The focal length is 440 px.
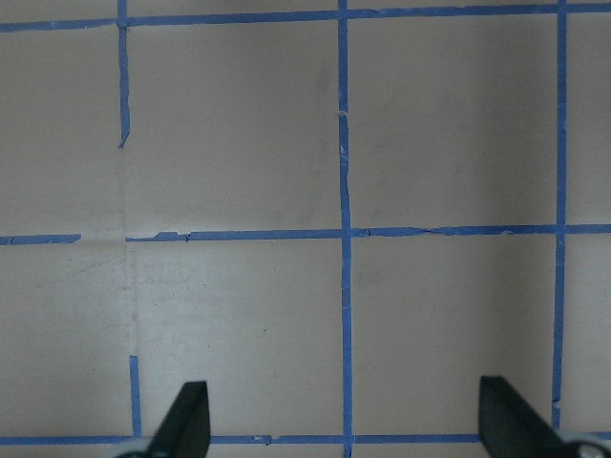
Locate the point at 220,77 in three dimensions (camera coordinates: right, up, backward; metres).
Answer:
(-0.097, 0.168, -0.491)

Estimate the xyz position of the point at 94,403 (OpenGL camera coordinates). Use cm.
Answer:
(-24.9, -20.5, -52.0)

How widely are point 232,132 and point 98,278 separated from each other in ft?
0.745

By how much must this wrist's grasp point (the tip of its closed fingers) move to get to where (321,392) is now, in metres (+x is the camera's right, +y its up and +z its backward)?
(0.004, -0.131, -0.352)

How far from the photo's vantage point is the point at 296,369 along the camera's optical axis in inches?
20.11

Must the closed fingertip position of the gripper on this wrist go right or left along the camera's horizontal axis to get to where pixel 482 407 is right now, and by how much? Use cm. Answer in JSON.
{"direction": "right", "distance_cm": 4.5}

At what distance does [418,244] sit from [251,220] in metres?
0.190

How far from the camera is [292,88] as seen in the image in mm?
490

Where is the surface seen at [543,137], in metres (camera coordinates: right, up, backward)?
(0.259, 0.100, -0.486)

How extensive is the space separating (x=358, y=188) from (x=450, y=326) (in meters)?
0.188

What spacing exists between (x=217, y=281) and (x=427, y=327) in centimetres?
24.4

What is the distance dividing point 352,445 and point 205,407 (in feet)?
1.406

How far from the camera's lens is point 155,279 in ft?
1.667

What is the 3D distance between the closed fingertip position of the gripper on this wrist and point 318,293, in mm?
345

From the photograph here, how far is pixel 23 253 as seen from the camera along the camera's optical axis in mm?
510

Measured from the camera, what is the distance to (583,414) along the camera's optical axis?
50.5 centimetres

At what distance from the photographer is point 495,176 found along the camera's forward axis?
0.491 metres

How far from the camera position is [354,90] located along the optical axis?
488 mm

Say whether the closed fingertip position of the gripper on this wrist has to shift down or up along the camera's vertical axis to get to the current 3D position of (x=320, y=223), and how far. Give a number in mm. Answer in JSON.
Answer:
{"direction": "up", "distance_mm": 64}

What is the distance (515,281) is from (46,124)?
21.90 inches

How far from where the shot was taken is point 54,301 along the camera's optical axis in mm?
513

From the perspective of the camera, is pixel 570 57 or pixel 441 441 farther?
pixel 441 441

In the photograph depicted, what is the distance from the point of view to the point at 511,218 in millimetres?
493
